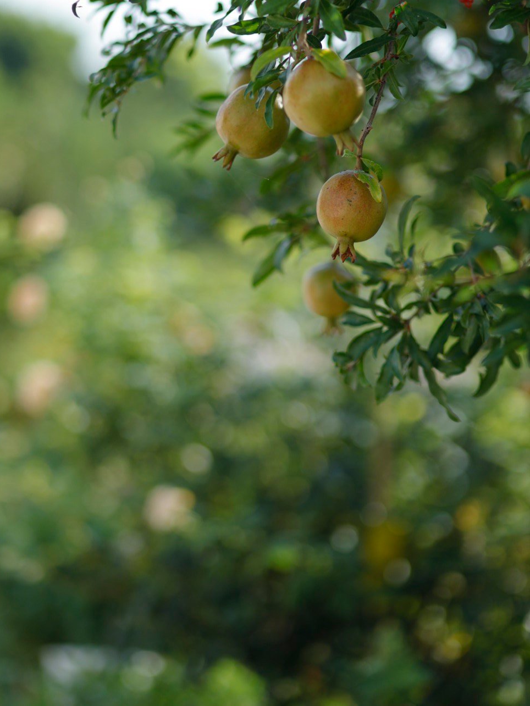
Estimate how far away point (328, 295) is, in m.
1.938
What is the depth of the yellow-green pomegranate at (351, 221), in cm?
169.6
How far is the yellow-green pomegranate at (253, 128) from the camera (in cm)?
173.1
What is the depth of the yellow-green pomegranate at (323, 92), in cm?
166.6
